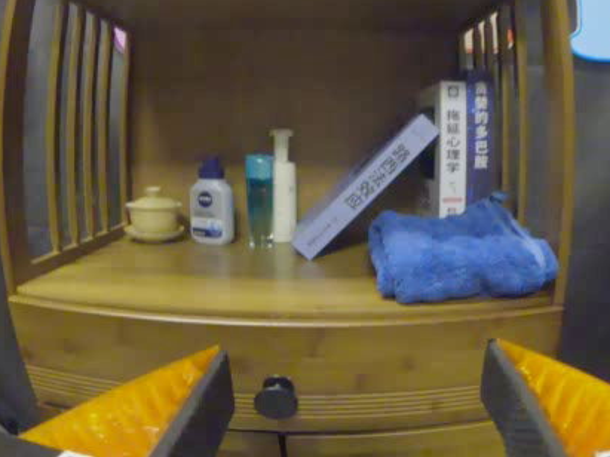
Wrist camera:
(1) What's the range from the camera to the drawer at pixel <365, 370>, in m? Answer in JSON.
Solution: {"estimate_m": 0.433}
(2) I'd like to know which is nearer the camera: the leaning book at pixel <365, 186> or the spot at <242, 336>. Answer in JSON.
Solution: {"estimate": "spot at <242, 336>"}
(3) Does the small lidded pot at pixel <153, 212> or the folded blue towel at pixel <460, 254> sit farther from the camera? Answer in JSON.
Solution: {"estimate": "small lidded pot"}
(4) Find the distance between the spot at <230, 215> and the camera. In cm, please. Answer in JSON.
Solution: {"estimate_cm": 68.5}
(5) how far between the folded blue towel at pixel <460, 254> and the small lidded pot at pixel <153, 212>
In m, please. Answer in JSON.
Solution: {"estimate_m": 0.434}
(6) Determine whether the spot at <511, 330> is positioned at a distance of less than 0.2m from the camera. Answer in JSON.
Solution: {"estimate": false}
